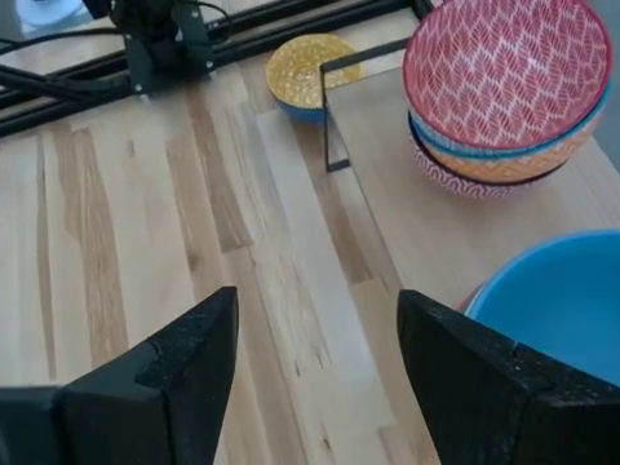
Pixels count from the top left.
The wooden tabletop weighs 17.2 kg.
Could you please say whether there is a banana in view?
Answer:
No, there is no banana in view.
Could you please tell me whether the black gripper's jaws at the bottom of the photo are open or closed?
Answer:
The gripper's jaws are open.
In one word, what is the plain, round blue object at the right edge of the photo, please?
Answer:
Bowl
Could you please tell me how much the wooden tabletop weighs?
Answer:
The wooden tabletop weighs 17.2 kg.
Which of the two, the blue bowl at <587, 310> or the point at <168, 268>, is further from the camera?
Answer:
the point at <168, 268>
